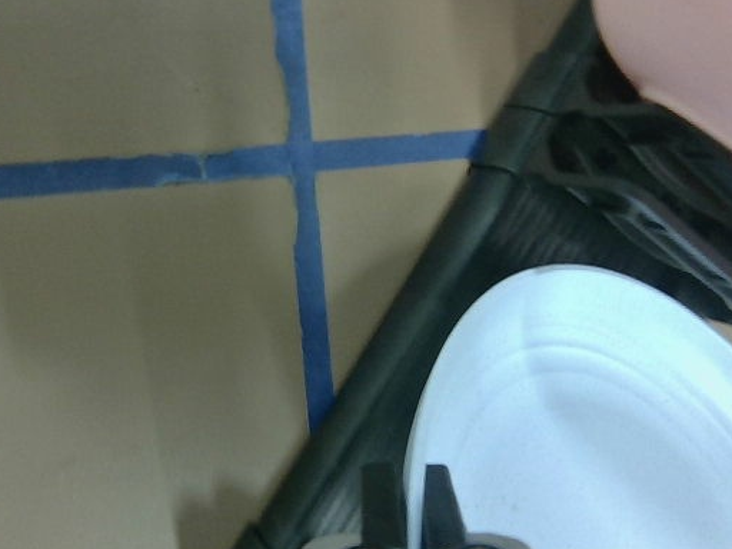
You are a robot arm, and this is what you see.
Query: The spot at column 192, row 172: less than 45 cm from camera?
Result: Yes
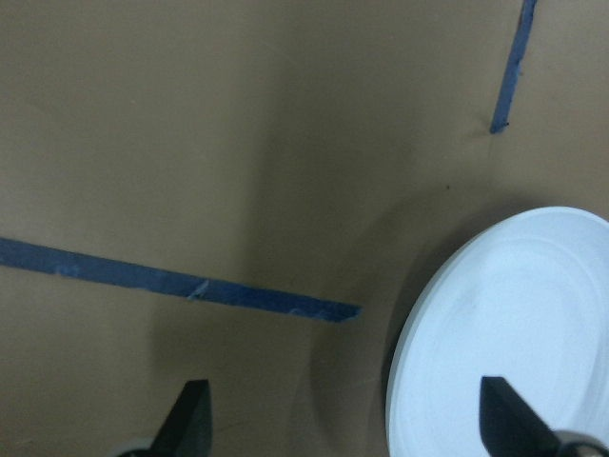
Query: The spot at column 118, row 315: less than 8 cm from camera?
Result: No
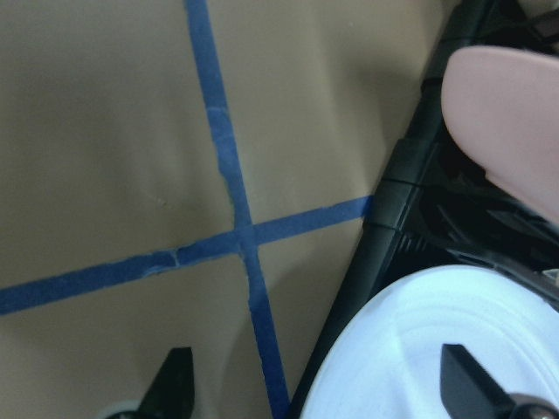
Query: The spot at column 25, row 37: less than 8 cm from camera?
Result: No
